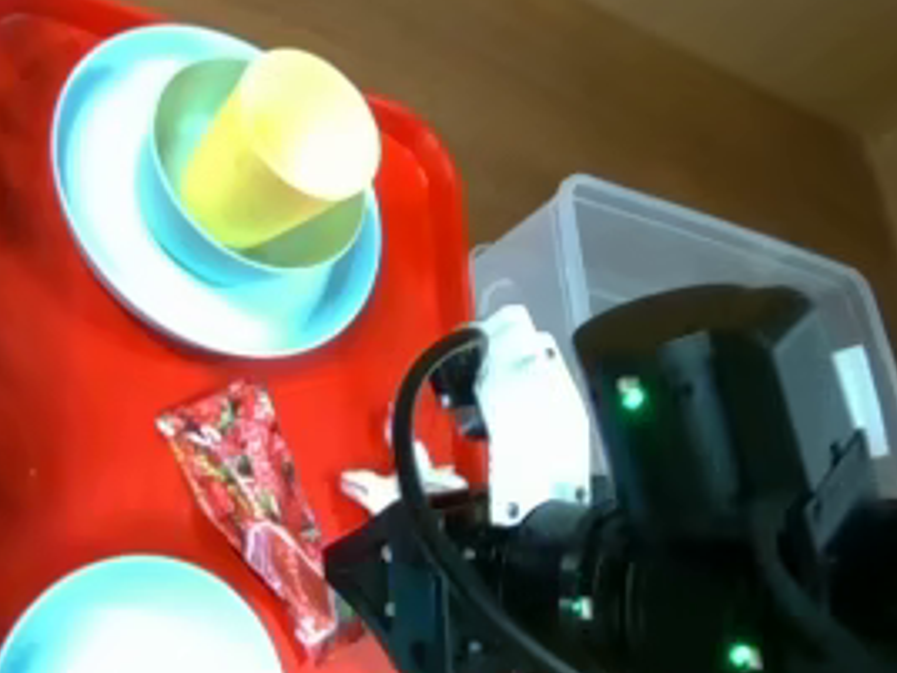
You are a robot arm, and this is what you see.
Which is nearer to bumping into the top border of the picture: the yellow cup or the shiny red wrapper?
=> The yellow cup.
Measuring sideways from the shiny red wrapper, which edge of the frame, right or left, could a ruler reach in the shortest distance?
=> Left.
